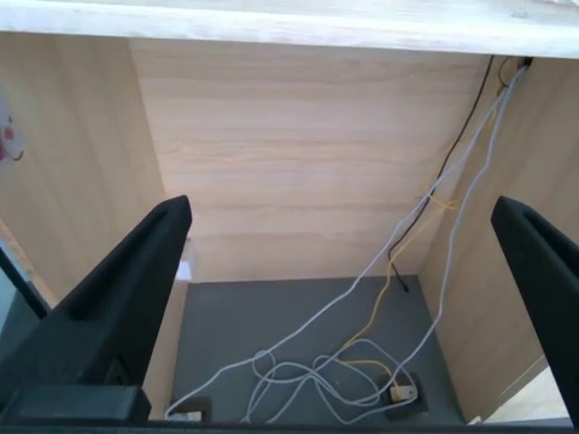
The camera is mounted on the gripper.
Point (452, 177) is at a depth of 99 centimeters.
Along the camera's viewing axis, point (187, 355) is 108 centimeters out.
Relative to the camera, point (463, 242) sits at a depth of 99 centimeters.
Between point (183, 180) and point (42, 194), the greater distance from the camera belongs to point (183, 180).
